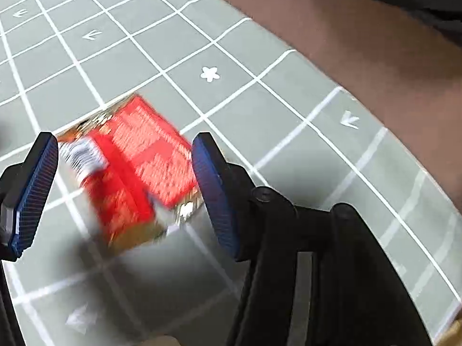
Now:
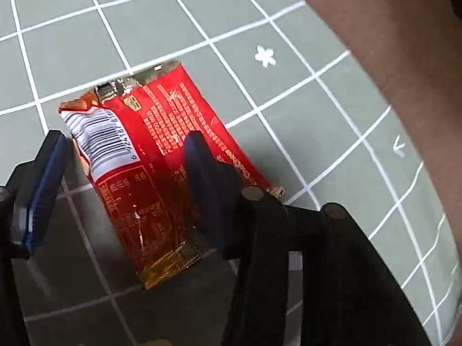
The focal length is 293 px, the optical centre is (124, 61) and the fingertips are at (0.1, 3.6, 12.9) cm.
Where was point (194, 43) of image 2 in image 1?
[151, 76]
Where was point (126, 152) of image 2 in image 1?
[100, 162]
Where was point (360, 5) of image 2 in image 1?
[293, 9]
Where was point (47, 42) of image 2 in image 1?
[43, 96]
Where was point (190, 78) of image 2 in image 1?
[147, 102]
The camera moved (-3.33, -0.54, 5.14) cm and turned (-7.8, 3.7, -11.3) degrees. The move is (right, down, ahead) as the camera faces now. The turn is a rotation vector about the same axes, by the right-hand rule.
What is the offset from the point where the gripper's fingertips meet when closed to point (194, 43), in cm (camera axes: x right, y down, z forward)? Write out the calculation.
Same point in image 1: (151, 76)
Lens distortion: small
Without the rotation = (151, 76) rotated by (7.8, -3.7, 11.3) degrees = (133, 39)
Shift in x = 133 - 194 = -61 px
Pixels from centre = 133 - 124 = 9 px
Depth = (focal length · move right - pixels from centre · move ahead) / shift = (293 · (-3.33) - 9 · 5.14) / (-61) = (-975.69 - 46.26) / (-61) = -1021.95 / (-61) = 16.8 cm
Right of the camera = (x - centre x) · depth / focal length = (194 - 124) · 16.8 / 293 = 4.0 cm
Down from the camera = (y - centre y) · depth / focal length = (43 - 61) · 16.8 / 293 = -1.0 cm
Offset = (right, down, depth) - fingertips = (4.0, -1.0, 16.8) - (0.1, 3.6, 12.9) = (3.9, -4.6, 3.9) cm
Between the fingers? no
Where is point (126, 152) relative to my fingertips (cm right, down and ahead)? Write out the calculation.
Same point in image 1: (100, 162)
Lens distortion: small
Without the rotation = (100, 162) rotated by (7.8, -3.7, 11.3) degrees = (67, 112)
Shift in x = 67 - 126 = -59 px
Pixels from centre = 67 - 124 = -57 px
Depth = (focal length · move right - pixels from centre · move ahead) / shift = (293 · (-3.33) - (-57) · 5.14) / (-59) = (-975.69 - (-292.98)) / (-59) = -682.71 / (-59) = 11.6 cm
Right of the camera = (x - centre x) · depth / focal length = (126 - 124) · 11.6 / 293 = 0.1 cm
Down from the camera = (y - centre y) · depth / focal length = (152 - 61) · 11.6 / 293 = 3.6 cm
Offset = (right, down, depth) - fingertips = (0.1, 3.6, 11.6) - (0.1, 3.6, 12.9) = (0.0, 0.0, -1.3) cm
Between the fingers? yes
